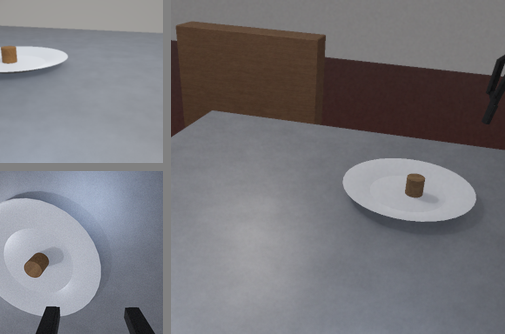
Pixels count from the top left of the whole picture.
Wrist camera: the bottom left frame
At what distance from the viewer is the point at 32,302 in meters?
0.35

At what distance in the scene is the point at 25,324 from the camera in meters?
0.41

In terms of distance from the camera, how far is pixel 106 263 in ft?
0.95

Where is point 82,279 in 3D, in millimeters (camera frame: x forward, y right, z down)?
(301, 2, 51)

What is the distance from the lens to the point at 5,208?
0.856ft

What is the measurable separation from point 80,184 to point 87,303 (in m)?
0.21

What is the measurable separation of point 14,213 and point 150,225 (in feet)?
0.72

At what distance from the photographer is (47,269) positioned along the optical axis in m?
0.32

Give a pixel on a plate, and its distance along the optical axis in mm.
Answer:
(28,237), 291 mm

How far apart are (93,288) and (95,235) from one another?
9.8 centimetres

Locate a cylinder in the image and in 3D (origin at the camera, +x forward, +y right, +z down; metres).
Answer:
(36,265), at (0.272, -0.077, 0.022)

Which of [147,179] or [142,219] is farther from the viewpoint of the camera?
[142,219]

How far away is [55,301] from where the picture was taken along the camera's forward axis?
13.38 inches

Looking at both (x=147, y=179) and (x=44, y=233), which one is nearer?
(x=147, y=179)

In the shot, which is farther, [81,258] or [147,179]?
[81,258]

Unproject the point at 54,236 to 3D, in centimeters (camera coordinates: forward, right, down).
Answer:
(28.1, -4.7, -2.8)

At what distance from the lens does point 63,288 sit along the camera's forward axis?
0.33m

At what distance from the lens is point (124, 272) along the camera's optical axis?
0.29 m

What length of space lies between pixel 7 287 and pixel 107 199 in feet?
0.90
